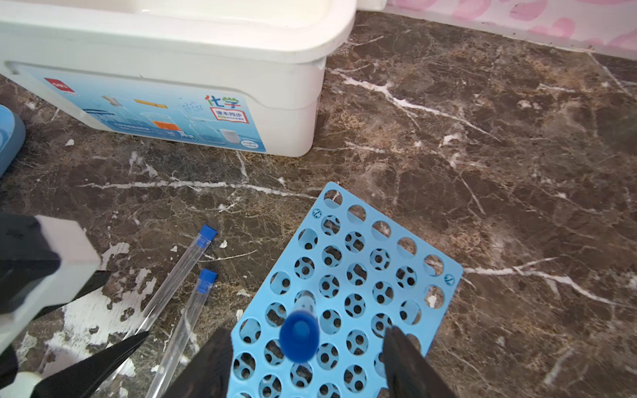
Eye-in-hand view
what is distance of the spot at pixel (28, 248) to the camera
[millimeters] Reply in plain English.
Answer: In camera coordinates, the spot at pixel (28, 248) has a depth of 96 millimeters.
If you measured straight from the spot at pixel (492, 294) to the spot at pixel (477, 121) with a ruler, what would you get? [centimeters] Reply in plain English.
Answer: The spot at pixel (477, 121) lies at a distance from the spot at pixel (492, 294) of about 18 centimeters.
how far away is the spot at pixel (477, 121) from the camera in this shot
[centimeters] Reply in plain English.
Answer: The depth of the spot at pixel (477, 121) is 32 centimeters.
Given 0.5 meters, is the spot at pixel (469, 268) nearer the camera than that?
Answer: Yes.
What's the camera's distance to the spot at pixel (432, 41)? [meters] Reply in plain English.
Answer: The spot at pixel (432, 41) is at a depth of 0.35 meters.
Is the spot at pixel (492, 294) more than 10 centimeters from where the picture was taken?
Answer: Yes.
